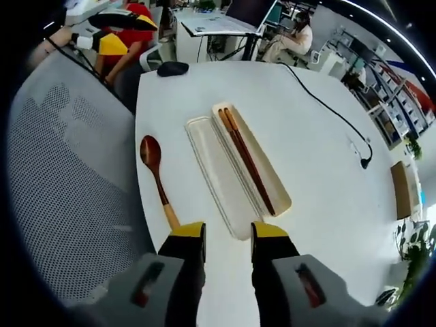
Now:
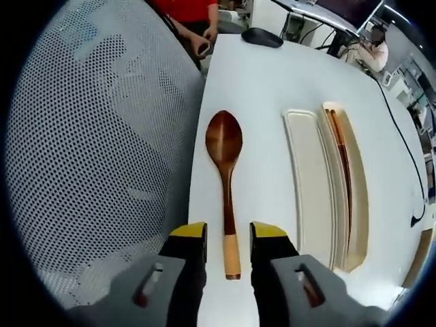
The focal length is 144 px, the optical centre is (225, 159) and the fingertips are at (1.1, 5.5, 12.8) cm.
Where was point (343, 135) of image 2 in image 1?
[235, 123]
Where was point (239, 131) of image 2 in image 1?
[158, 145]
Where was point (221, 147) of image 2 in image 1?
[148, 157]
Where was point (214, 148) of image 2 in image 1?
[145, 159]
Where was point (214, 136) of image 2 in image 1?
[144, 153]
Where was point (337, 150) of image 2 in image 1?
[228, 135]
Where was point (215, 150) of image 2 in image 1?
[146, 160]
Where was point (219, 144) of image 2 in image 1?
[147, 155]
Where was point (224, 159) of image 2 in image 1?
[151, 162]
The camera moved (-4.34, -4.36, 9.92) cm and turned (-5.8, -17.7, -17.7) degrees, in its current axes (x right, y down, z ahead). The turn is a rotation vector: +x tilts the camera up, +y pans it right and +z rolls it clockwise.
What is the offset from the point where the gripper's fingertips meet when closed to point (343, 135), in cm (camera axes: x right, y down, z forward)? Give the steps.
Same point in image 1: (235, 123)
Lens distortion: too large to triangulate
Depth ≈ 15.9 cm
Right of the camera ≈ 17.5 cm
Down from the camera ≈ -3.6 cm
From the fingertips = (right, down, depth) - fingertips = (17.5, -3.6, 15.9) - (1.1, 5.5, 12.8) = (16.4, -9.1, 3.1) cm
Between the fingers? no
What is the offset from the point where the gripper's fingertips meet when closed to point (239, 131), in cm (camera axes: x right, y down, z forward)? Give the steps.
Same point in image 1: (158, 145)
Lens distortion: too large to triangulate
Depth ≈ 15.9 cm
Right of the camera = (x - centre x) · depth / focal length = (239 - 225) · 15.9 / 144 = 1.5 cm
Down from the camera = (y - centre y) · depth / focal length = (131 - 159) · 15.9 / 144 = -3.1 cm
From the fingertips = (right, down, depth) - fingertips = (1.5, -3.1, 15.9) - (1.1, 5.5, 12.8) = (0.4, -8.6, 3.1) cm
Between the fingers? no
